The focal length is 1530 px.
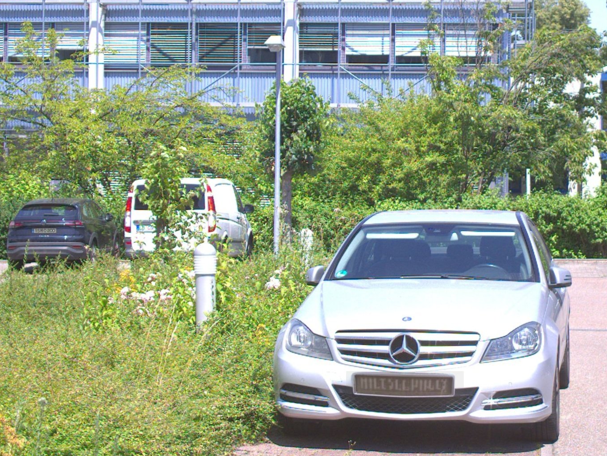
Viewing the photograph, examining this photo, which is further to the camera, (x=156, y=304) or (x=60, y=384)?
(x=156, y=304)

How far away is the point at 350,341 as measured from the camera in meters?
9.19

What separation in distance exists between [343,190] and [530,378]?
2745cm

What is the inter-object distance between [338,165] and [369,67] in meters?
10.5

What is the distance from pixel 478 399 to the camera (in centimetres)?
896

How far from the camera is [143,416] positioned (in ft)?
25.9

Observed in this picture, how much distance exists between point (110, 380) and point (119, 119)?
31178mm

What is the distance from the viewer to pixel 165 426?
7.68 meters

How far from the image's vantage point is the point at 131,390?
8.22 metres

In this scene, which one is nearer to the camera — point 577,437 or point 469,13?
point 577,437

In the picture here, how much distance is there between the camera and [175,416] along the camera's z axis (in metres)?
8.33

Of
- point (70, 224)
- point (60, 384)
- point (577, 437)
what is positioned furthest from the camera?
point (70, 224)

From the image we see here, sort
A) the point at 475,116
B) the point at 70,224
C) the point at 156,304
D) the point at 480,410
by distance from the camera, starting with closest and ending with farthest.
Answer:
the point at 480,410
the point at 156,304
the point at 70,224
the point at 475,116

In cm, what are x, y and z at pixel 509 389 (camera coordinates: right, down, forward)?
(121, 94, 894)

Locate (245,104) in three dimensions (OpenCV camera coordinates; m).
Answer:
(-1.53, -3.24, 40.34)

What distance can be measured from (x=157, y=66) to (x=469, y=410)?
3850 cm

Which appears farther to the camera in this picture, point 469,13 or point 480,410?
point 469,13

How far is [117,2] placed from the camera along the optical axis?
4634 cm

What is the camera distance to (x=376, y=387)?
909 cm

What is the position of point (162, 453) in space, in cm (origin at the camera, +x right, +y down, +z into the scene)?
(-69, 109, 746)

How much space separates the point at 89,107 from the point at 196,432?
29182 mm

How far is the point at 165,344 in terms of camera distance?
1006cm

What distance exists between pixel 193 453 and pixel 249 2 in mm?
38073
